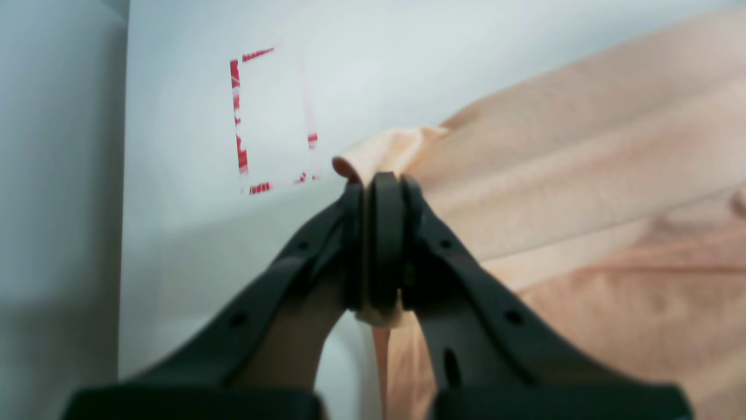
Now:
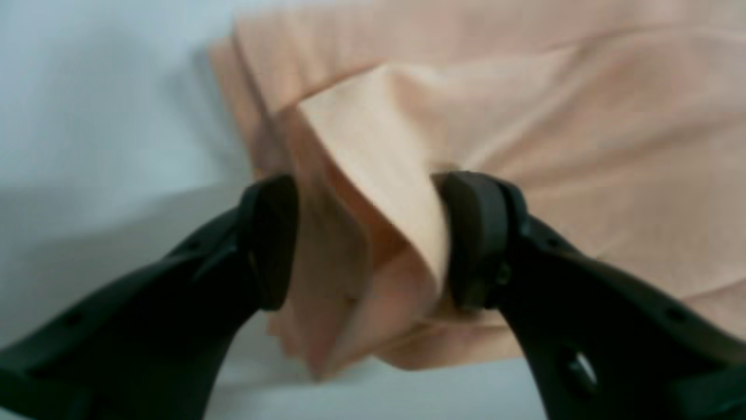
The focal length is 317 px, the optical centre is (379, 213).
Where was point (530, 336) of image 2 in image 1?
on the gripper
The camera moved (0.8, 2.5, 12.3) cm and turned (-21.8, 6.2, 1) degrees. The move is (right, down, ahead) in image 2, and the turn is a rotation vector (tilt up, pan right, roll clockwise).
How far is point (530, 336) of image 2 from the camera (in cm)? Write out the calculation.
In image 1: it moves with the camera, so can't triangulate
Depth ≈ 7.9 cm
